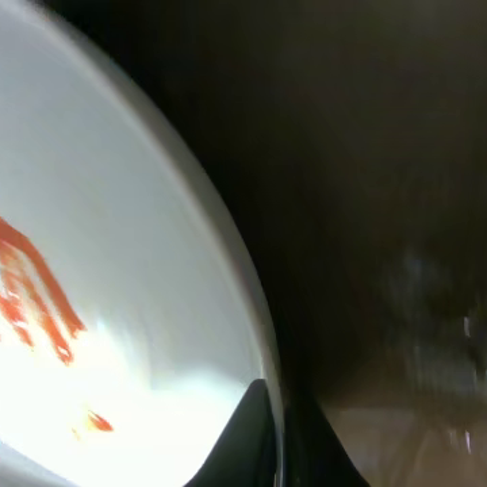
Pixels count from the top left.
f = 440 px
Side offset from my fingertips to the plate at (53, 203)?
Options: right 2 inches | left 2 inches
left 2 inches
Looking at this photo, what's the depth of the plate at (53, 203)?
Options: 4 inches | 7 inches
4 inches
